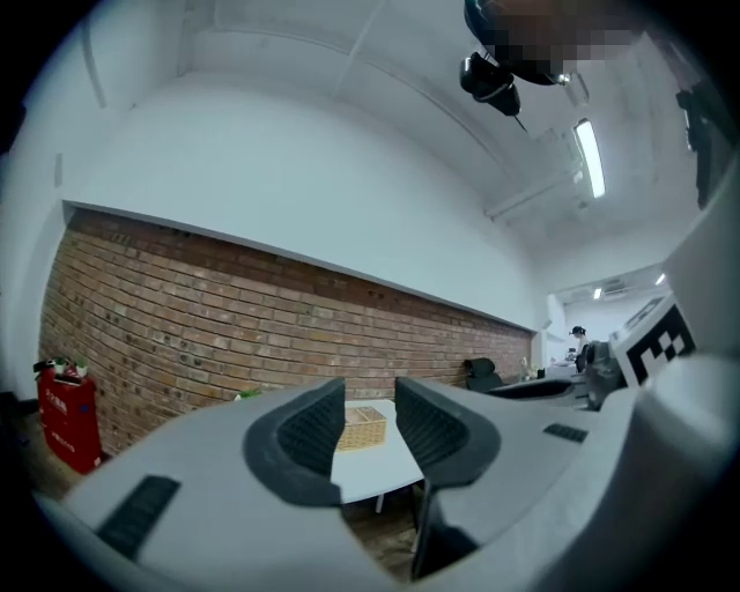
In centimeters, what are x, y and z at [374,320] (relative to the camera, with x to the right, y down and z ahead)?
(2.2, 15.8, 101.6)

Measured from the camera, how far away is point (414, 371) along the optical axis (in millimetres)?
1071

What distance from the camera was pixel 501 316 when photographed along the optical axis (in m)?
1.55

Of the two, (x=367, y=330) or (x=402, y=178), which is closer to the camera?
(x=367, y=330)

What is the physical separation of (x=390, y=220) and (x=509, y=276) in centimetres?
186.5

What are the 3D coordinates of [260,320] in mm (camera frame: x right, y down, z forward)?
(-513, 126, 736)

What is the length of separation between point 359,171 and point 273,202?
621mm

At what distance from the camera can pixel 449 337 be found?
1.29 meters

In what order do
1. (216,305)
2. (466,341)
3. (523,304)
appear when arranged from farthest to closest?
1. (523,304)
2. (466,341)
3. (216,305)

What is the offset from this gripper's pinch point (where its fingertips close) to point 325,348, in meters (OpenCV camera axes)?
(-0.236, 0.225, 0.742)

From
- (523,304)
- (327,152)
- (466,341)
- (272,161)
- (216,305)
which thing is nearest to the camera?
(216,305)

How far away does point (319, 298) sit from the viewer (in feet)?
2.93

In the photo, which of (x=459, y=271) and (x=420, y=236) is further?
(x=459, y=271)

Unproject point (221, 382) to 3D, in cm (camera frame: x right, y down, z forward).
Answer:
(-66.2, 39.3, 58.8)

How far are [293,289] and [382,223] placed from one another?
64.1 centimetres

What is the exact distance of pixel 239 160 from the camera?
0.67 metres

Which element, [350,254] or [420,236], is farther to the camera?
[420,236]

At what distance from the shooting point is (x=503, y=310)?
1.61 meters

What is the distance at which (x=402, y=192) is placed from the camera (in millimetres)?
1186

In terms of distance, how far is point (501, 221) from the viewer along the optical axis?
7.337ft

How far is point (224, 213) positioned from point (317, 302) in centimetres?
62.1

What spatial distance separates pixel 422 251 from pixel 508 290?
57.83 inches

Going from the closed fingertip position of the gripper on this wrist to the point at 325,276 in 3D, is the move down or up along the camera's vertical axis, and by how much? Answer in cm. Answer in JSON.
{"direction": "up", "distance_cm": 14.7}

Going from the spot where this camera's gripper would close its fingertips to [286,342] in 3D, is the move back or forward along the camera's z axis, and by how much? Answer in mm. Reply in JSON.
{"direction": "forward", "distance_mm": 659}

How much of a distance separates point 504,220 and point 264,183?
3.27 metres

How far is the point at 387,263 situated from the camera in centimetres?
97.5

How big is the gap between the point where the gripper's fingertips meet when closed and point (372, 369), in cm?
91.4
